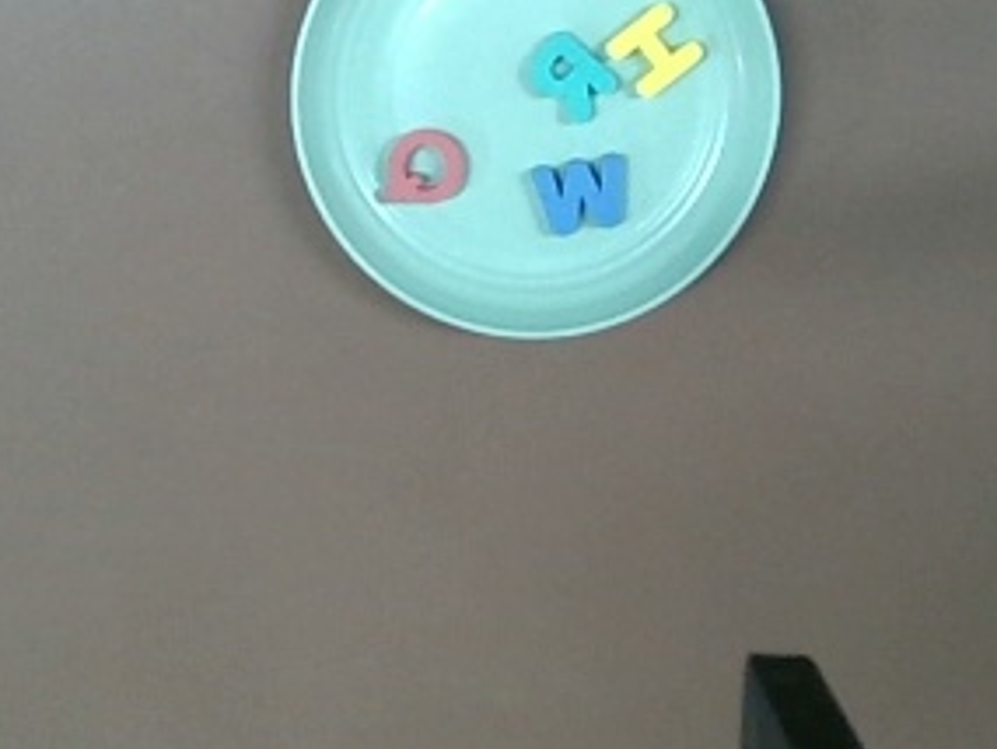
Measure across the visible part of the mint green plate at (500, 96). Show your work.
Real span ≈ 19.8 cm
Edge pixels: (292, 96), (778, 96)
Apparent span = 778 − 292 = 486 px
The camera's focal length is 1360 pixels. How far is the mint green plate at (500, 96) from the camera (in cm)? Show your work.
Depth = focal length × real span / apparent span = 1360 × 19.8 / 486 = 55.4 cm
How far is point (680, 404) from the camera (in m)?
0.60
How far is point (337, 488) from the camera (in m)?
0.62
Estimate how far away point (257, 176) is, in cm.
58.9
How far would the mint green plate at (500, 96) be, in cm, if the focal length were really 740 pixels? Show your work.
Depth = focal length × real span / apparent span = 740 × 19.8 / 486 = 30.1 cm
